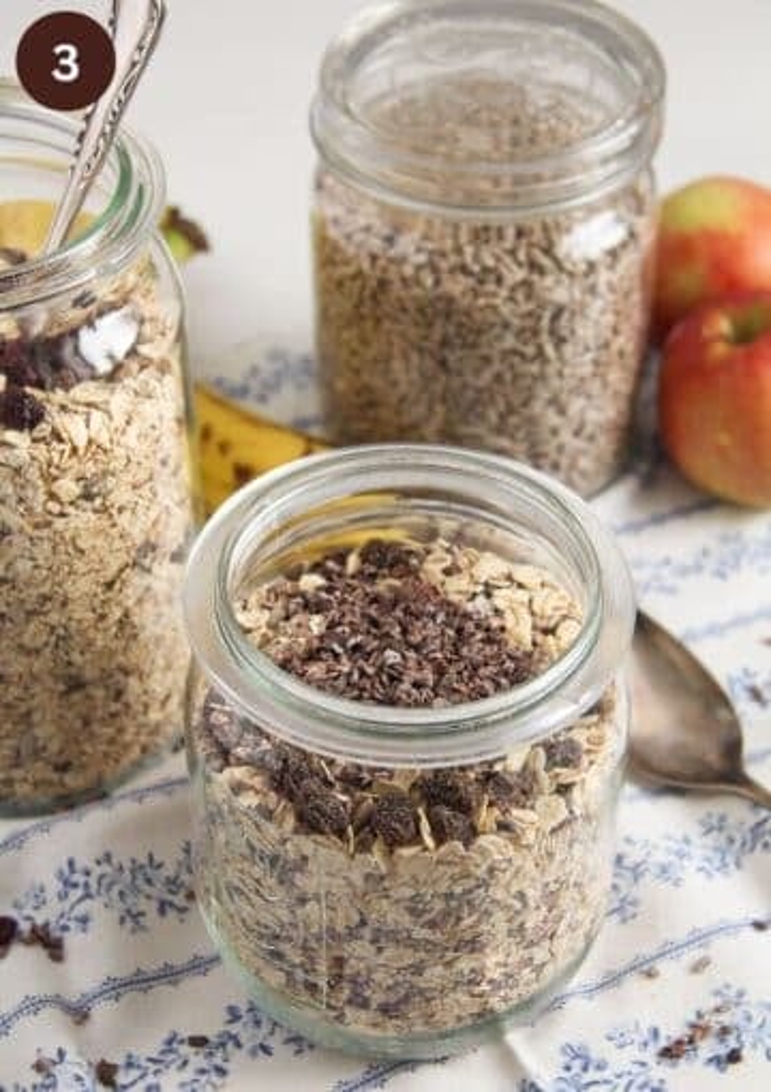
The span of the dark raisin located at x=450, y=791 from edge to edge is 0.8 cm.
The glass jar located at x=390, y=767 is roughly 10.7 cm across.
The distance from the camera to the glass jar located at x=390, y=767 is 74.0 cm.
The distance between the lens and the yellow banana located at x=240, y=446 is 93.3 cm.
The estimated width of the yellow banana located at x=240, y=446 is 3.2 cm.
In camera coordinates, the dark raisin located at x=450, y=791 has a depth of 74.3 cm.
